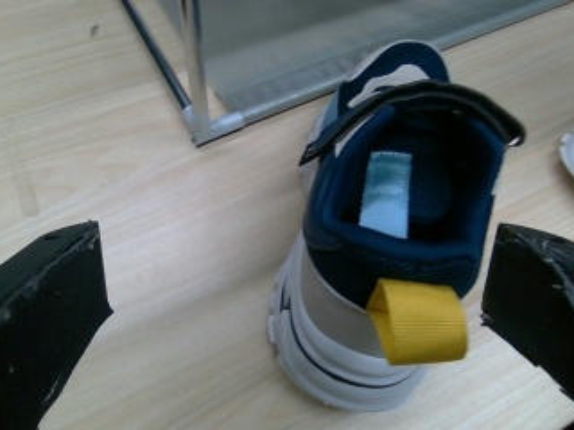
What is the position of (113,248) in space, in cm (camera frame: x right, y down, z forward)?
(-10.2, 1.9, 22.1)

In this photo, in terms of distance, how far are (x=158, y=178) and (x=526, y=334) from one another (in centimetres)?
21.6

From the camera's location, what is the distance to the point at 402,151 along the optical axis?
177 mm

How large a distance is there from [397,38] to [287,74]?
0.333 ft

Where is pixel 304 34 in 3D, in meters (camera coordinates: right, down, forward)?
(0.013, -0.147, 0.318)

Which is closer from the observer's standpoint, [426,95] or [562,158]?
[426,95]

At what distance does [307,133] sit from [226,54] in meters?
0.095

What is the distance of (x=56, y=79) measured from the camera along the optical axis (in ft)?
0.909

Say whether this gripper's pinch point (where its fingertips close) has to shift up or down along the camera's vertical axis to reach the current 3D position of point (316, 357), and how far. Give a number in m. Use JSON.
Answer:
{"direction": "down", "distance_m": 0.055}

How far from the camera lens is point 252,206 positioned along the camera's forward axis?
24.3 cm

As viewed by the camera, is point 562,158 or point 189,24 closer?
point 189,24

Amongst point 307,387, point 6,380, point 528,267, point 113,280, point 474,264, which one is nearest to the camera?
point 6,380

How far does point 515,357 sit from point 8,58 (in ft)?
1.300

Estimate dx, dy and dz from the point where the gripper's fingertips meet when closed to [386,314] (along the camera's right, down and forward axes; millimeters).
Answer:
(29, 23, 7)

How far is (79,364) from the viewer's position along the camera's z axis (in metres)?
0.191

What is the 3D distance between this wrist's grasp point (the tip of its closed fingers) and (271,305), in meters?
0.105

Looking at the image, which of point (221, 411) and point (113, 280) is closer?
point (221, 411)

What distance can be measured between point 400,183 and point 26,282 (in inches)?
5.84

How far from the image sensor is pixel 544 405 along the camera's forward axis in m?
0.207

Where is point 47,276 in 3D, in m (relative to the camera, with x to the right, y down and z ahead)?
(-0.043, 0.011, 0.067)

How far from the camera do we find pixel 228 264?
224mm

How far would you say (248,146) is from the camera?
26.4cm

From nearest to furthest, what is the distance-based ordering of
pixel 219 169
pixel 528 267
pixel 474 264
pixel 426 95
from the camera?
pixel 528 267
pixel 474 264
pixel 426 95
pixel 219 169

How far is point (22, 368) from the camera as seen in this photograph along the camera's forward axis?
6.0 centimetres

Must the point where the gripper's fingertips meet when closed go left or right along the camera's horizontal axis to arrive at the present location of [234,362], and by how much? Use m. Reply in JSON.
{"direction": "left", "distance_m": 0.029}

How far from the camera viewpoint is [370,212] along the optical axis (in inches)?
6.69

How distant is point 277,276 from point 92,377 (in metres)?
0.108
